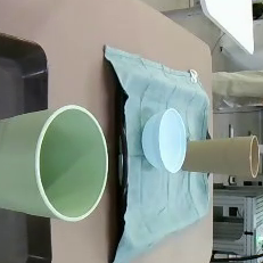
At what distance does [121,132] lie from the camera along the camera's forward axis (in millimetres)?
704

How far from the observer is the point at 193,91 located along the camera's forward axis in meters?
0.97

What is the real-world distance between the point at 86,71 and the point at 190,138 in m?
0.38

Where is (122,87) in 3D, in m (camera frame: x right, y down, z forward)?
(-0.017, -0.077, 0.716)

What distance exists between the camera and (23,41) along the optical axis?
486mm

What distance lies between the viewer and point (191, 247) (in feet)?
3.76

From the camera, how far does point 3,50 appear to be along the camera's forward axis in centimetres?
48.4

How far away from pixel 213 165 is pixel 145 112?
184 mm

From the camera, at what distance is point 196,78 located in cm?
113.6

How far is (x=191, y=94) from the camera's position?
95.9 cm

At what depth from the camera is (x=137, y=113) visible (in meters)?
0.75

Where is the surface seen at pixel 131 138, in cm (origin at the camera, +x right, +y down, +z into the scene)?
(0.0, 1.1, 72.0)

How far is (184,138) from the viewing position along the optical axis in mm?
851

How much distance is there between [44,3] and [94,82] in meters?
0.18

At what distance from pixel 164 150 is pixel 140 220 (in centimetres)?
13.7

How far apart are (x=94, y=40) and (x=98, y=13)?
0.05 m

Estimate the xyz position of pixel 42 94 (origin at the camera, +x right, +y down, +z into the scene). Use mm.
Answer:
(-117, -49, 536)

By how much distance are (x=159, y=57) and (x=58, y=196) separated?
67.8cm
